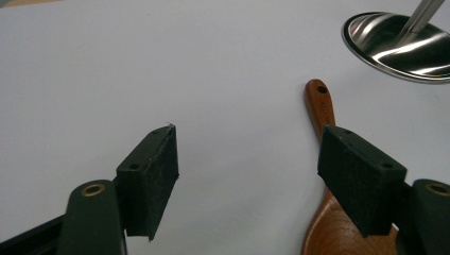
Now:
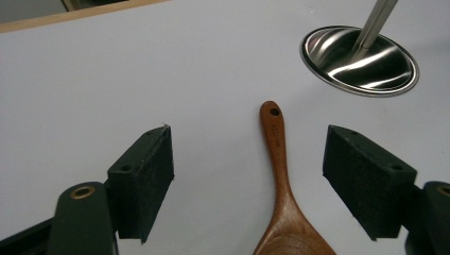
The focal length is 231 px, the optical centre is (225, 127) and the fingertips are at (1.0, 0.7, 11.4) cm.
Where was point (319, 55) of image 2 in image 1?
[363, 38]
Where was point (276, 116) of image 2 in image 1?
[324, 94]
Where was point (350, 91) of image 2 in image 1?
[398, 76]
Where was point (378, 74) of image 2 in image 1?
[429, 60]
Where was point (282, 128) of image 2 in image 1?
[331, 105]
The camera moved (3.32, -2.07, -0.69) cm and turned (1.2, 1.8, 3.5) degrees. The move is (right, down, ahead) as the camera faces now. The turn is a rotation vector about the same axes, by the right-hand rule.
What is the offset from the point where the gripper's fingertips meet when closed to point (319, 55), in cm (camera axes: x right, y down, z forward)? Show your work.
Same point in image 1: (363, 38)
Lens distortion: small
Corrected for the turn = (363, 38) rotated by (-1.2, -1.8, -3.5) degrees = (347, 37)
Shift in x = 347 - 319 = 28 px
Pixels from centre = 347 - 225 = 122 px
Depth = (focal length × move right - pixels from centre × move ahead) / shift = (231 × 3.32 - 122 × (-0.69)) / 28 = (766.92 - (-84.18)) / 28 = 851.1 / 28 = 30.4 cm
Right of the camera ≈ 12.6 cm
Down from the camera ≈ -9.5 cm
Offset = (right, down, depth) - fingertips = (12.6, -9.5, 30.4) - (1.0, 0.7, 11.4) = (11.6, -10.2, 19.0) cm
If I closed now, would that point be between the fingertips? no
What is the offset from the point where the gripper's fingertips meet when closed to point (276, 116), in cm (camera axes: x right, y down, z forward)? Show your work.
Same point in image 1: (324, 94)
Lens distortion: small
Corrected for the turn = (324, 94) rotated by (-1.2, -1.8, -3.5) degrees = (313, 94)
Shift in x = 313 - 276 = 37 px
Pixels from centre = 313 - 225 = 88 px
Depth = (focal length × move right - pixels from centre × move ahead) / shift = (231 × 3.32 - 88 × (-0.69)) / 37 = (766.92 - (-60.72)) / 37 = 827.64 / 37 = 22.4 cm
Right of the camera = (x - centre x) × depth / focal length = (276 - 225) × 22.4 / 231 = 4.9 cm
Down from the camera = (y - centre y) × depth / focal length = (116 - 127) × 22.4 / 231 = -1.1 cm
Offset = (right, down, depth) - fingertips = (4.9, -1.1, 22.4) - (1.0, 0.7, 11.4) = (3.9, -1.8, 11.0) cm
If I closed now, would that point be between the fingertips? no
